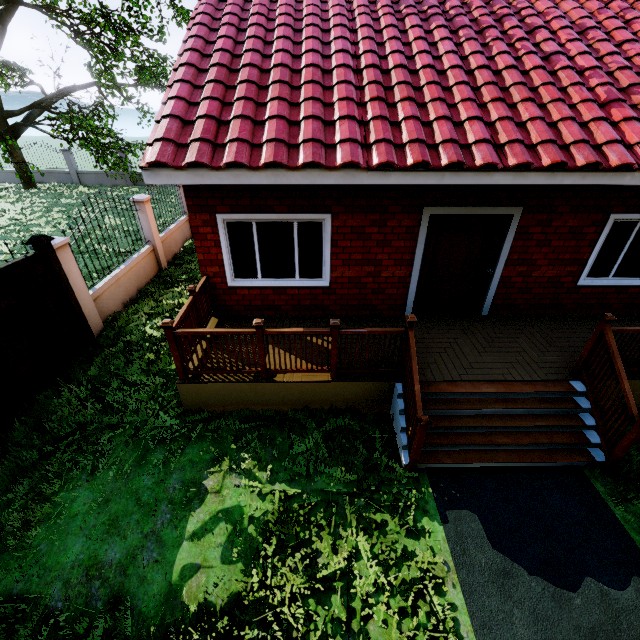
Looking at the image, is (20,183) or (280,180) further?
(20,183)

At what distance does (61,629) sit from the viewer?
3277 mm

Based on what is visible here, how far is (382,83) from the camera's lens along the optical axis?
5492 millimetres

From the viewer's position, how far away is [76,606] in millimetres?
3395

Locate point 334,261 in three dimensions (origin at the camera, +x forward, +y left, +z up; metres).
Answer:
(6.13, -0.28, 1.12)

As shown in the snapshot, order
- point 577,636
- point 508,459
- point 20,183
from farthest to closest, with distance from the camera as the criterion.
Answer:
point 20,183 → point 508,459 → point 577,636

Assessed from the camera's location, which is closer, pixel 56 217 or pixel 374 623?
pixel 374 623

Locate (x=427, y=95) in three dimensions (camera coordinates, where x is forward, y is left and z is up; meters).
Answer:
(5.36, -1.80, 3.76)

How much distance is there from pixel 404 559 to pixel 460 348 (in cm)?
347

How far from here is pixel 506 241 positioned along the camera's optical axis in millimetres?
5930

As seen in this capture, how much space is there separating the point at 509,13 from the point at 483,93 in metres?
2.93

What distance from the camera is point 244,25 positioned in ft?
21.1

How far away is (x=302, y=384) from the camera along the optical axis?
202 inches

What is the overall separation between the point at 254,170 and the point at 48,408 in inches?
203

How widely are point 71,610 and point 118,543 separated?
2.08 ft

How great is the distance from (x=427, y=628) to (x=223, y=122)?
7080 mm

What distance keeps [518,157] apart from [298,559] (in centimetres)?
612

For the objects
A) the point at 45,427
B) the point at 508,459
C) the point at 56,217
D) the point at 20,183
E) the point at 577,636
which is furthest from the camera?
the point at 20,183

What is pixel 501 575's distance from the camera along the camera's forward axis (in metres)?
3.64

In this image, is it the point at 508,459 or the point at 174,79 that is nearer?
the point at 508,459

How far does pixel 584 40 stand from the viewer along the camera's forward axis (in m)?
6.34

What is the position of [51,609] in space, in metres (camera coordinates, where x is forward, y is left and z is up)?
(3.38, 2.84, -3.06)

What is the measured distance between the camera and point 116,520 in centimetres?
404
